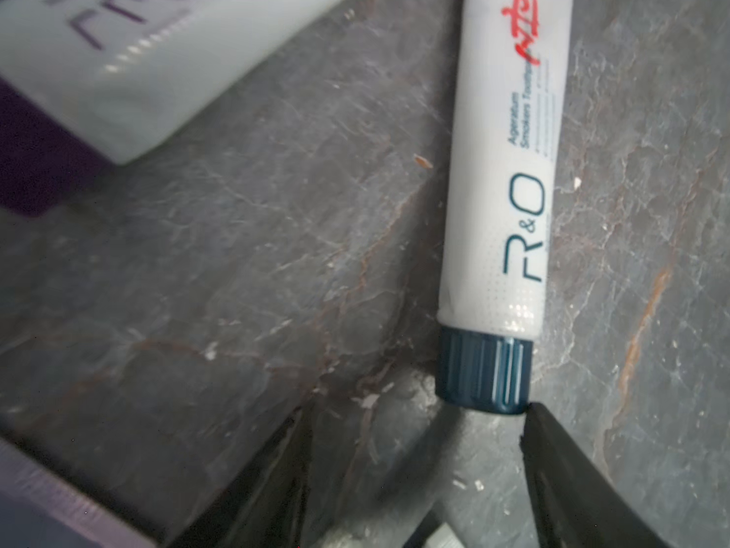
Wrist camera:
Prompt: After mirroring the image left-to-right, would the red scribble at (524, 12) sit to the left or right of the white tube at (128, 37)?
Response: left

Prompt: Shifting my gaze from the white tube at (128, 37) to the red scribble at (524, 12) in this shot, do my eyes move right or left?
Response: right

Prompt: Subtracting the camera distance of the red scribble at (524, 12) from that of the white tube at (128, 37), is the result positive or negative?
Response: negative

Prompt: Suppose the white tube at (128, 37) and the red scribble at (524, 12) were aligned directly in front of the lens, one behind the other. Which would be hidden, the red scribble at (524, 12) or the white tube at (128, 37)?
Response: the red scribble

